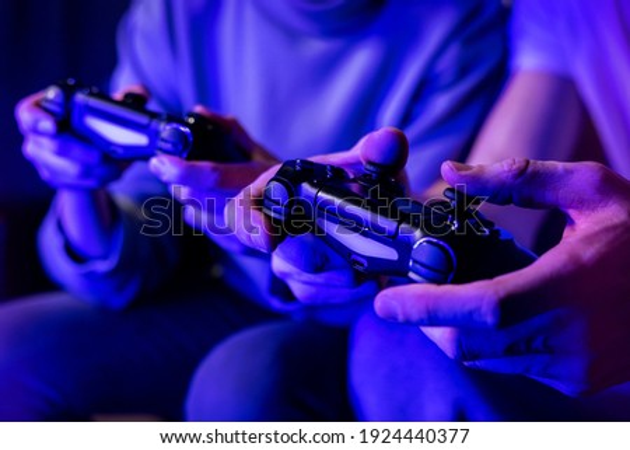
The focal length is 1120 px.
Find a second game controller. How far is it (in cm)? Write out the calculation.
Position in the image: (389, 225)
Edge pixels: (266, 188), (532, 261)
Apparent size = √((532 − 266)² + (261 − 188)²) = 276 px
True size ≈ 15.5 cm
Distance = focal length × true size ÷ apparent size = 1120 × 15.5 ÷ 276 = 62.9 cm
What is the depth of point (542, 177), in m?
0.64
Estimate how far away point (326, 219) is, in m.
0.66
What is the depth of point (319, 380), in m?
0.81
